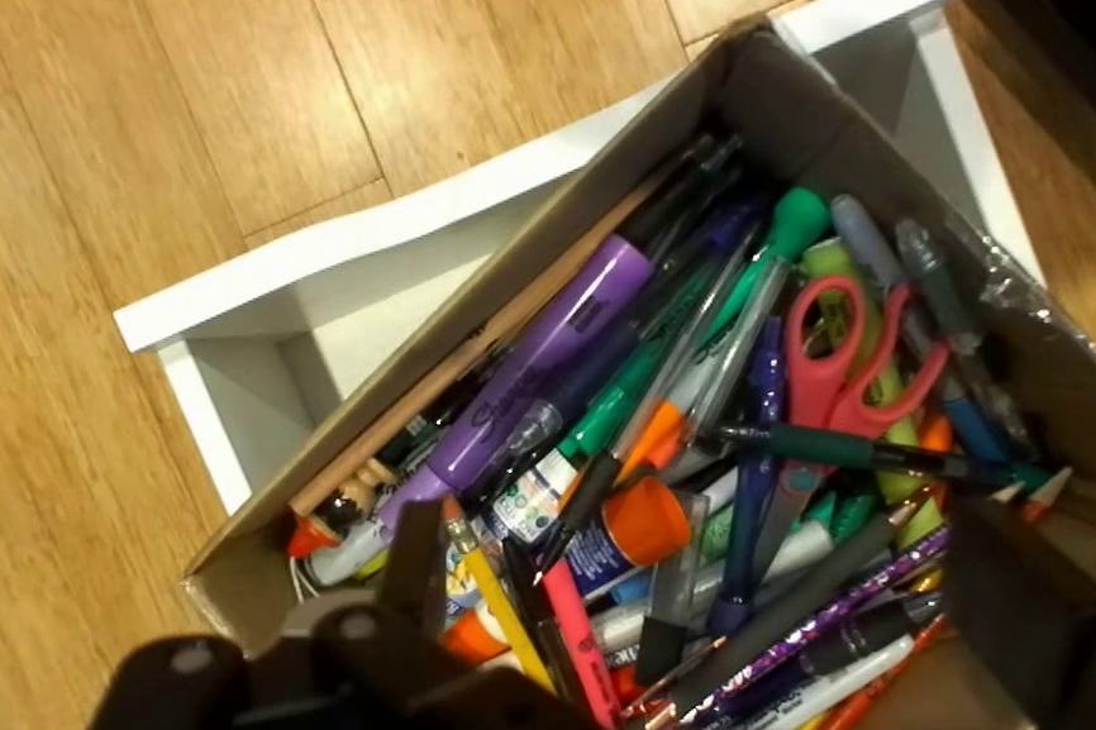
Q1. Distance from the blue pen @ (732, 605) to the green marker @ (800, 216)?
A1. 5.2 in

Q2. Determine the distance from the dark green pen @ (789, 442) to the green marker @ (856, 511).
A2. 2.3 in

